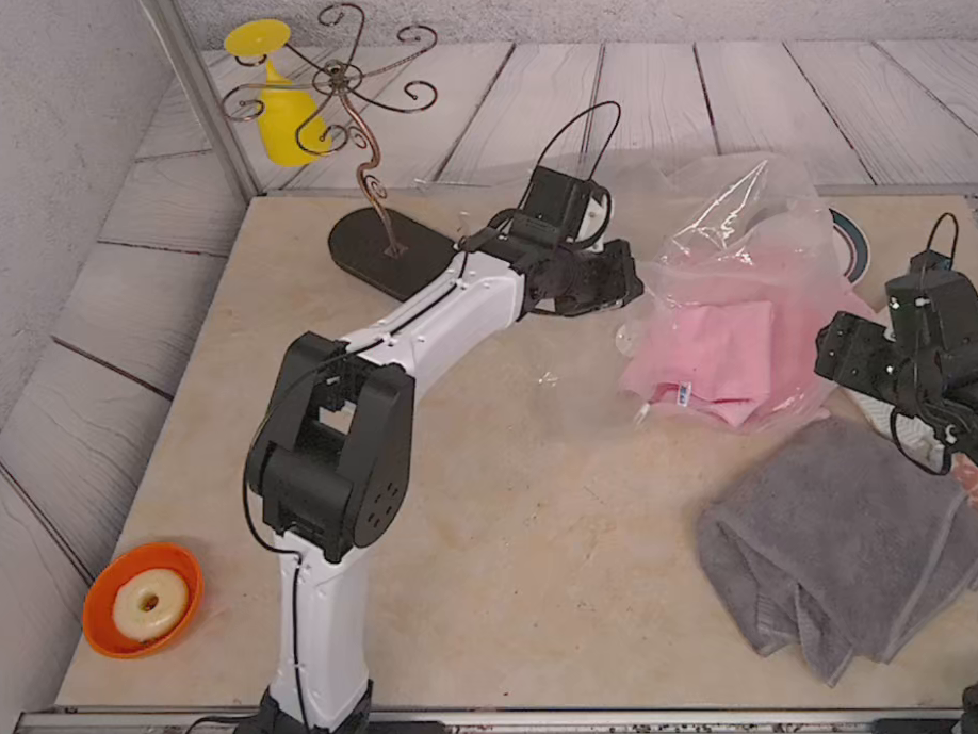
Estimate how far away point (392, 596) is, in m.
0.85
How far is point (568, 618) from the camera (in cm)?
83.6
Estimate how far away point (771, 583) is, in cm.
82.1
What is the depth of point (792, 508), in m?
0.84
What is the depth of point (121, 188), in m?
0.94
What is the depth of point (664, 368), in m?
1.01
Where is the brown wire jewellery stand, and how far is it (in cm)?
(340, 77), 92.0 cm
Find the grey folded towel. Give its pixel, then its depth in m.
(838, 548), 0.834 m
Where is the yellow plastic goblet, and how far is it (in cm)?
(289, 116), 98.1 cm
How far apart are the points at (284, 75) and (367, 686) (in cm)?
66.9
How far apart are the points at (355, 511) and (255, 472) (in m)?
0.08
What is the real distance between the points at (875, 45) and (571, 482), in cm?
69.9
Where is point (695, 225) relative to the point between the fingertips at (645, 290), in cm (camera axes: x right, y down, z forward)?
6.4, -7.7, 3.9
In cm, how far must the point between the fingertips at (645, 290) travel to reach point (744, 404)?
17.1
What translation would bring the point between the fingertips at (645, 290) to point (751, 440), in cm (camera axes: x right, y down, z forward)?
12.9, 18.0, 1.9
